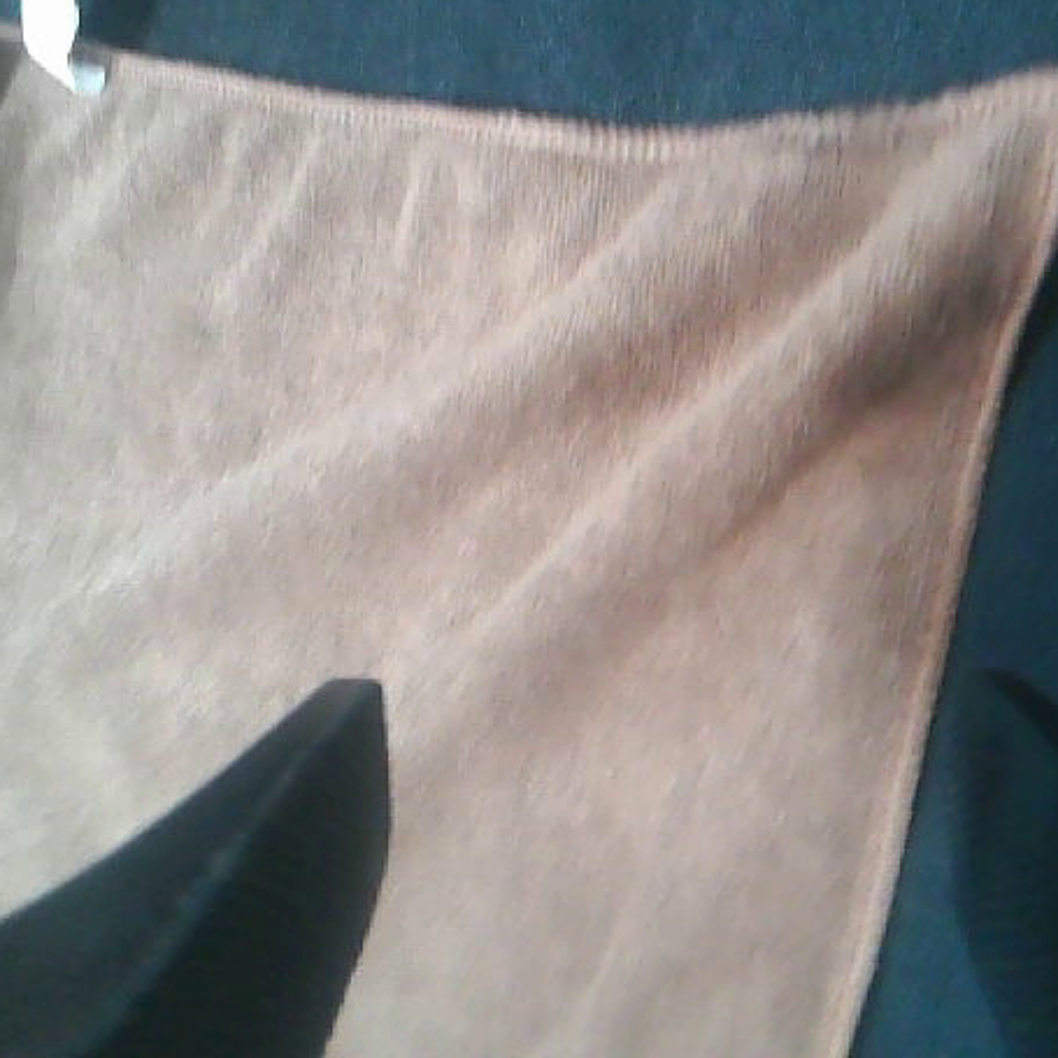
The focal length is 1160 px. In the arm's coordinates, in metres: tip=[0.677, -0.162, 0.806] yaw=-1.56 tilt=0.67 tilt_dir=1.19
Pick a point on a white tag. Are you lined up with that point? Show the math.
White tag: pixel (47, 10)
Spot straight below the gripper: (913, 626)
Offset right in the picture: about -0.241 m
Offset up in the picture: about 0.121 m
Picture right, in the arm's axes = (cos(yaw), sin(yaw)) = (cos(-1.56), sin(-1.56)) = (0.011, -1.000)
Picture up, in the arm's axes = (-sin(yaw), cos(yaw)) = (1.000, 0.011)
Move = offset right * picture right + offset up * picture up = -0.241 * (0.011, -1.000) + 0.121 * (1.000, 0.011) = (0.118, 0.242) m
Target = tip + move = (0.677, -0.162) + (0.118, 0.242) = (0.795, 0.080) m
Length of the move = sqrt(0.118^2 + 0.242^2) = 0.269 m
Lined up (within 0.02 m)? 0.269 >= 0.02, so no
